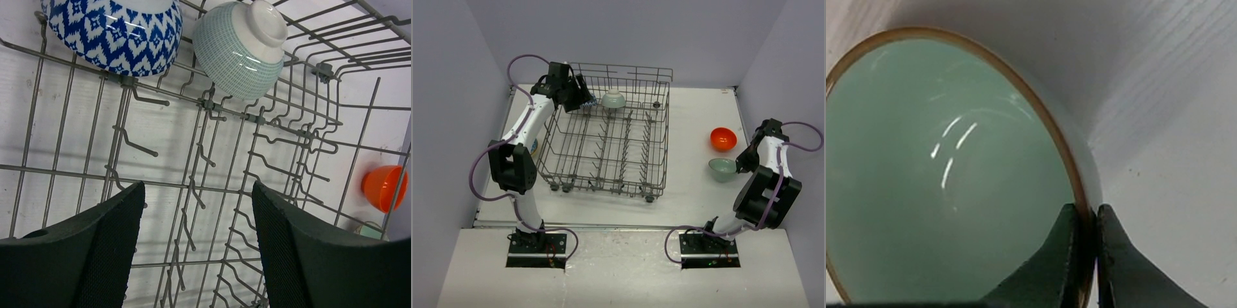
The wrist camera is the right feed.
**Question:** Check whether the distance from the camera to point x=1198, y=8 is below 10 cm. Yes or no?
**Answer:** No.

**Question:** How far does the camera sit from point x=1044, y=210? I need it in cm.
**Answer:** Depth: 18.8 cm.

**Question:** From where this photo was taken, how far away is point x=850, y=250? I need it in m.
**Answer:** The camera is 0.202 m from point x=850, y=250.

